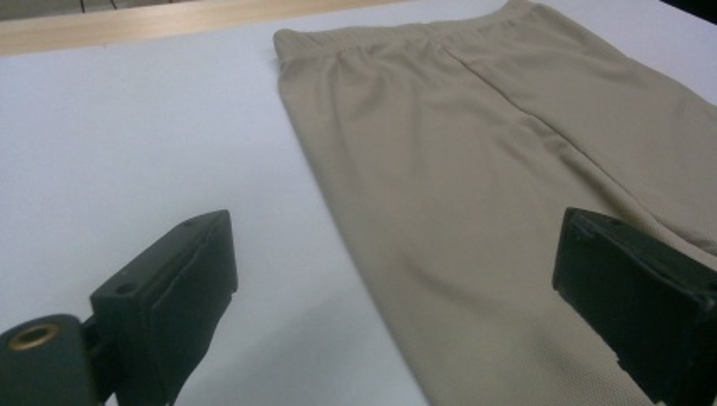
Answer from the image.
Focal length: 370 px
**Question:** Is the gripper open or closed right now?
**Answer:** It is open, with a wide gap between its fingers.

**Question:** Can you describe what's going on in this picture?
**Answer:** Seen from the wrist or gripper camera, a tan piece of clothing with an elastic-looking waistband lies spread out on a pale surface.

**Question:** Distance of the trousers seen at 508,170 from the lens?
**Answer:** 20.5 cm

**Question:** Give an estimate of the distance between point 168,213 and the trousers seen at 508,170.
**Answer:** 17.5 cm

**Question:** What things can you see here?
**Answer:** A beige garment, a white tabletop with a wooden edge, and two dark gripper fingers.

**Question:** Tell me the distance from the viewpoint to point 530,361.
**Answer:** 13.5 cm

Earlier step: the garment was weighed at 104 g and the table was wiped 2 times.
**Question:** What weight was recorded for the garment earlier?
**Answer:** 104 g

**Question:** Along the viewing direction, how far away is point 405,78?
**Answer:** 25.2 cm

